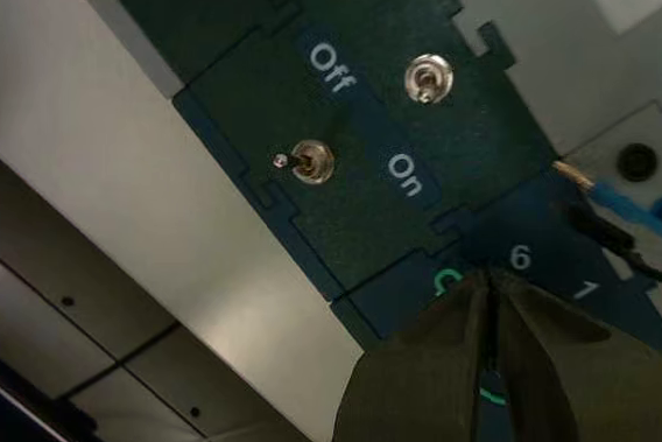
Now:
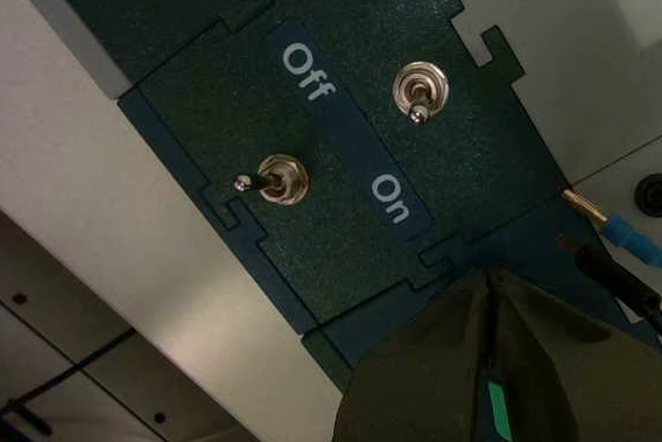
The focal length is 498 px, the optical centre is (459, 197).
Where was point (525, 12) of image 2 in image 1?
[514, 8]
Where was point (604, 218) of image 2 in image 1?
[591, 183]
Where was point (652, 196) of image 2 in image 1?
[632, 163]
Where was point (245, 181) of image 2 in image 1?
[282, 158]
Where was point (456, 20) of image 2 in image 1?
[456, 18]
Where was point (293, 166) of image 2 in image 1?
[321, 149]
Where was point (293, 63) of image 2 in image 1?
[319, 61]
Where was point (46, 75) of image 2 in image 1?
[99, 89]
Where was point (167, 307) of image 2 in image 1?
[205, 297]
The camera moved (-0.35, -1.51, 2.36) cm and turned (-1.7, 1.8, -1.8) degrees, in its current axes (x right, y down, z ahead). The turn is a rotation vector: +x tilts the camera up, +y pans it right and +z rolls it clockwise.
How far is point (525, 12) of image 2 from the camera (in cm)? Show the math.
Same point in image 1: (514, 8)
Lens distortion: small
Without the rotation = (514, 8) rotated by (1.7, -1.8, 1.8) degrees = (505, -7)
Parallax in x = 505 - 525 = -20 px
Pixels from centre = 505 - 459 = 46 px
Depth = (focal length * move right - pixels from centre * move ahead) / parallax = (498 * (-0.35) - 46 * 2.36) / (-20) = (-174.3 - 108.56) / (-20) = -282.86 / (-20) = 14.1 cm
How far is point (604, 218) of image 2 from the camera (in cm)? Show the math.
Same point in image 1: (591, 183)
Lens distortion: small
Without the rotation = (591, 183) rotated by (1.7, -1.8, 1.8) degrees = (575, 172)
Parallax in y = 172 - 218 = -46 px
Pixels from centre = 172 - 197 = -25 px
Depth = (focal length * move down - pixels from centre * move ahead) / parallax = (498 * (-1.51) - (-25) * 2.36) / (-46) = (-751.98 - (-59)) / (-46) = -692.98 / (-46) = 15.1 cm
